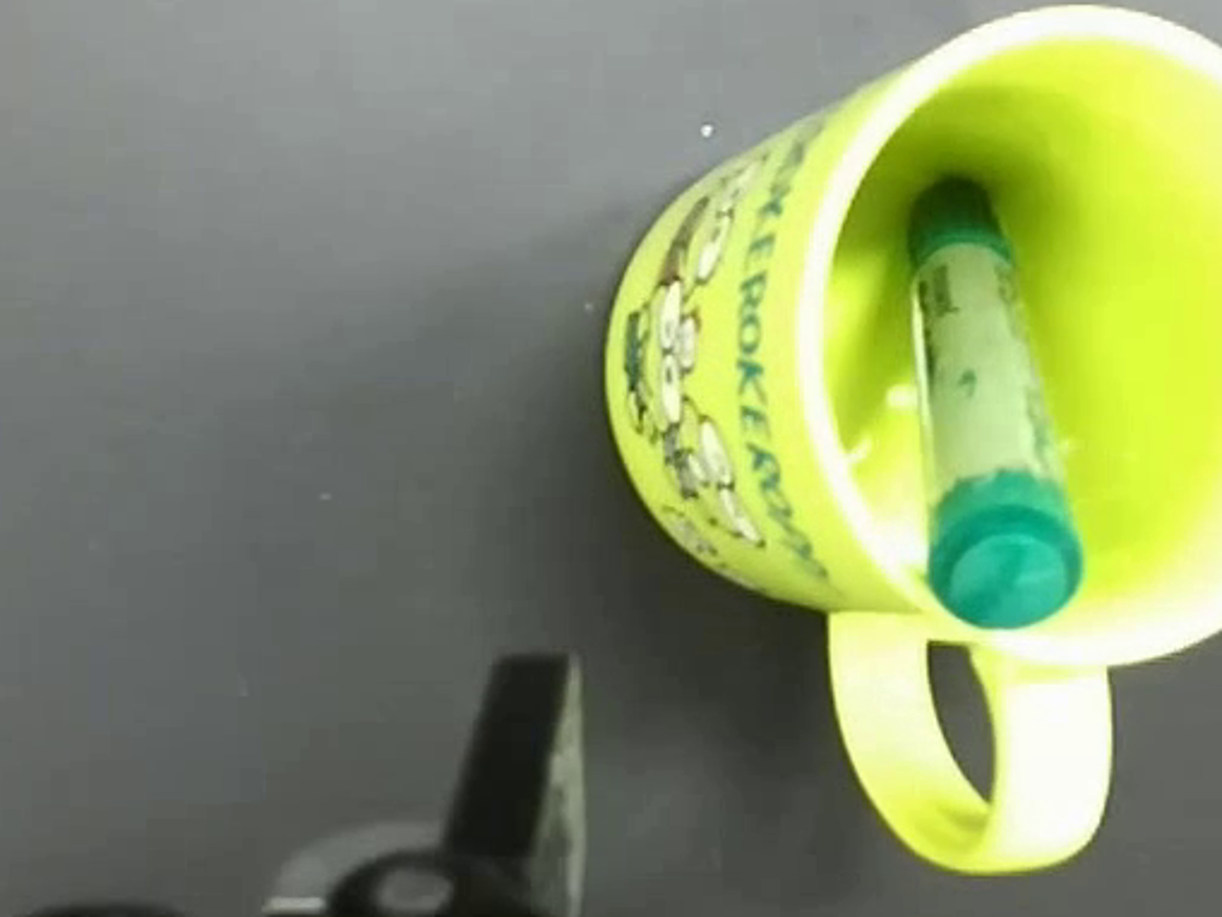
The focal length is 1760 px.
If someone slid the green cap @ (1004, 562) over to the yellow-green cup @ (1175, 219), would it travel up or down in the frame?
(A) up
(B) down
(A) up
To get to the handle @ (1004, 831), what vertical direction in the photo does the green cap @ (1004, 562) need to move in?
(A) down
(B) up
(A) down
